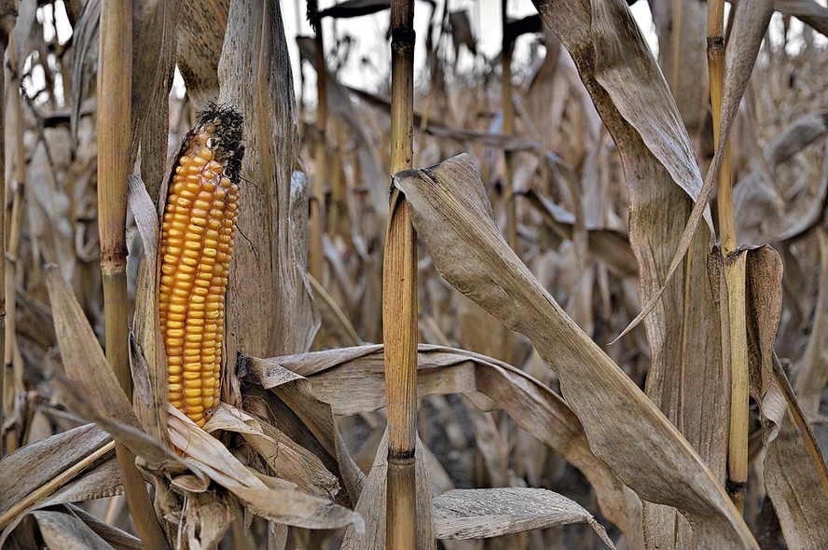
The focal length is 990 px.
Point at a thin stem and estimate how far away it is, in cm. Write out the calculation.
Pixel: (319, 158)
Edge pixels: (317, 279), (321, 20)
Apparent size = sqrt((321 - 317)^2 + (279 - 20)^2) = 259 px
Physical size: about 27.9 cm
Distance from the camera = focal length * physical size / apparent size = 990 * 27.9 / 259 = 106.6 cm
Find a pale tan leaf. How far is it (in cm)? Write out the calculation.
Pixel: (470, 380)
Edge pixels: (249, 358), (638, 501)
Apparent size = sqrt((638 - 249)^2 + (501 - 358)^2) = 414 px
Physical size: about 28.6 cm
Distance from the camera = focal length * physical size / apparent size = 990 * 28.6 / 414 = 68.4 cm
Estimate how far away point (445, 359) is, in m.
0.672
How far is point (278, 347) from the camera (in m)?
0.651
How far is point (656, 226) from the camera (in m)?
0.636
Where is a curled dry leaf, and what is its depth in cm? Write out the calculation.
Pixel: (255, 483)
Edge pixels: (171, 434), (359, 529)
Apparent size = sqrt((359 - 171)^2 + (529 - 434)^2) = 211 px
Physical size: about 10.5 cm
Distance from the camera = focal length * physical size / apparent size = 990 * 10.5 / 211 = 49.3 cm
